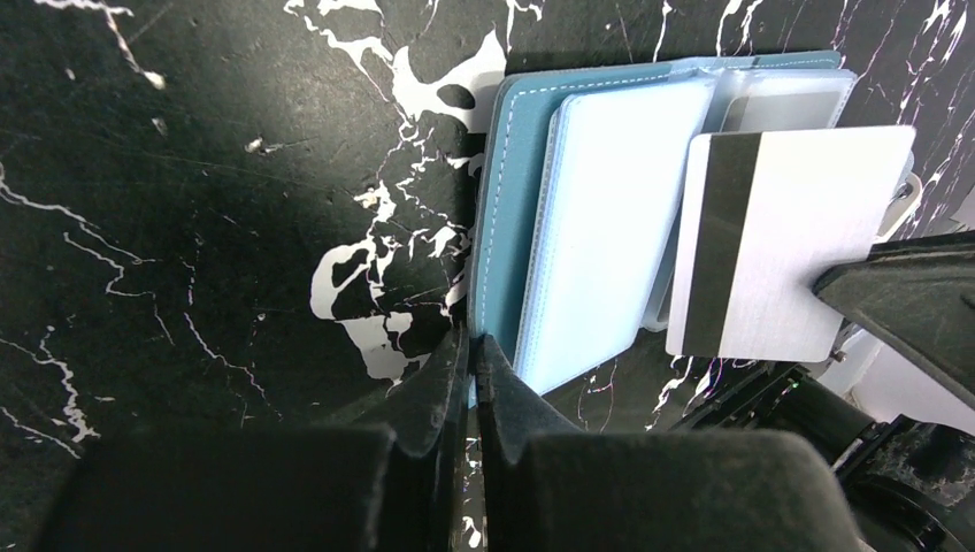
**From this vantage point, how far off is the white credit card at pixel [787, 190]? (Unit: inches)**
5.6 inches

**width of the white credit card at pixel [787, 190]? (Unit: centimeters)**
5.6 centimeters

